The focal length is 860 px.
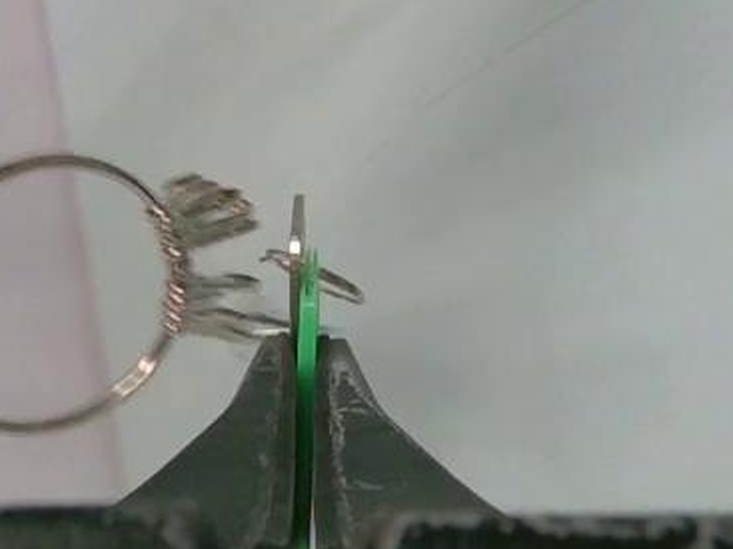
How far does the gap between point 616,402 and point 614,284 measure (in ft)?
0.181

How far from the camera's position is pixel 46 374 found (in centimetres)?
74.1

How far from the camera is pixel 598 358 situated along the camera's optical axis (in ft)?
1.366

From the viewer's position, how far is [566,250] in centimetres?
42.5

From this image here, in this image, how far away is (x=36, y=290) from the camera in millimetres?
754

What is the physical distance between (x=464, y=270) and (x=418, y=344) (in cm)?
5.5

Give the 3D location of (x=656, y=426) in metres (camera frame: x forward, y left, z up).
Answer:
(0.397, -0.130, -0.068)

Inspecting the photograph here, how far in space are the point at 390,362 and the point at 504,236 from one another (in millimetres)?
113

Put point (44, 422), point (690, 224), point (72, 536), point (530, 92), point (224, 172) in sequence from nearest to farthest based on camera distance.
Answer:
1. point (72, 536)
2. point (690, 224)
3. point (530, 92)
4. point (224, 172)
5. point (44, 422)

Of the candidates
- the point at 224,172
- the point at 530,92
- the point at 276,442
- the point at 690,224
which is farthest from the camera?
the point at 224,172

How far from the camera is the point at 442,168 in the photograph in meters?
0.479

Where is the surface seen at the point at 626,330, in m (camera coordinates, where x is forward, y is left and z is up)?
(0.405, -0.119, -0.026)

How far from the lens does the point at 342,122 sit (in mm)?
533

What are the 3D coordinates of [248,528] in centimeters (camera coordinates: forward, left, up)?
(7.0, 1.0, -2.1)

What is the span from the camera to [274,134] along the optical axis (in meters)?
0.582

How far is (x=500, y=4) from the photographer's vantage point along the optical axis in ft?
1.461

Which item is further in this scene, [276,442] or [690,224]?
[690,224]

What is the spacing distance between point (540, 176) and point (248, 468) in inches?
14.38

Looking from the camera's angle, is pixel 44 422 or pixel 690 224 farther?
pixel 44 422

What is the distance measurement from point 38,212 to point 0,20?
19.8 cm

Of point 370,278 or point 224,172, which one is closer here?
point 370,278

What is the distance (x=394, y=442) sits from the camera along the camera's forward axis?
0.098 meters

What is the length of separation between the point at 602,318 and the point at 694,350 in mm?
45
